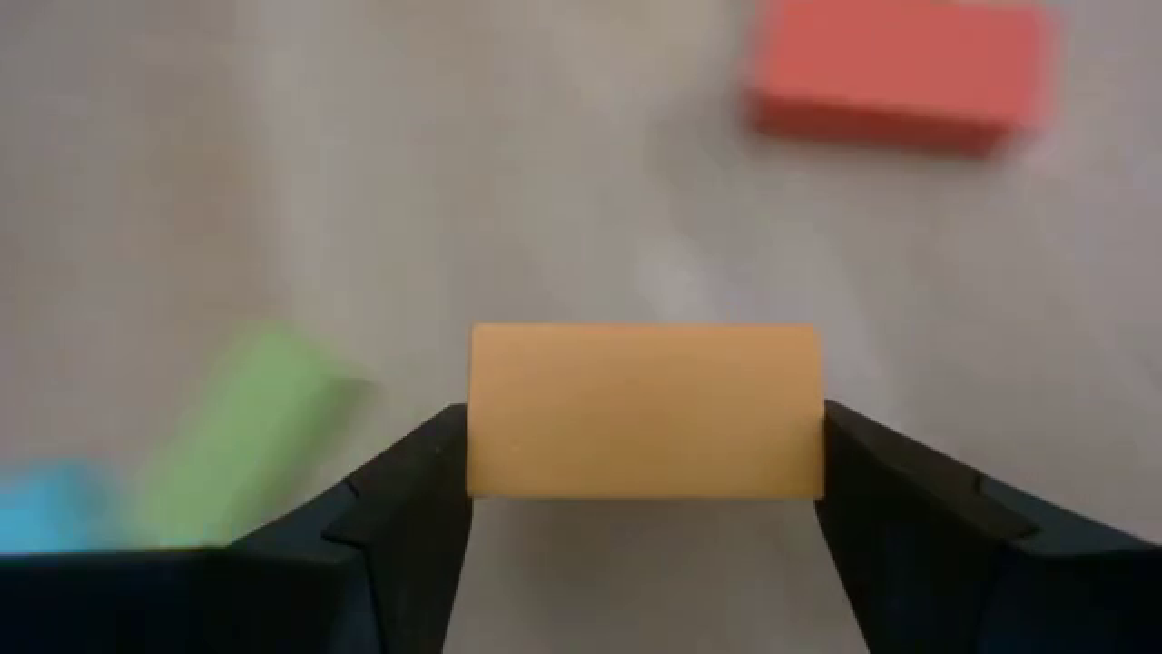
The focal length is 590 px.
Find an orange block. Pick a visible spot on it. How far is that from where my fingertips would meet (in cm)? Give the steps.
Where the fingertips would meet: pixel (640, 429), depth ~ 10.9 cm
Orange block: pixel (643, 409), depth ~ 9.5 cm
Ahead = object depth - fingertip depth = 9.5 - 10.9 = -1.4 cm
Right of the fingertips ~ -0.1 cm
Down from the fingertips ~ -0.5 cm
Distance = sqrt(ahead**2 + right**2 + down**2) = sqrt((-1.4)**2 + (-0.1)**2 + (-0.5)**2) = 1.5 cm
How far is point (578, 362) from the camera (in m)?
0.098
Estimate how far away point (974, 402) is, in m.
0.124
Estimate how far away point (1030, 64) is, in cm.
12.2
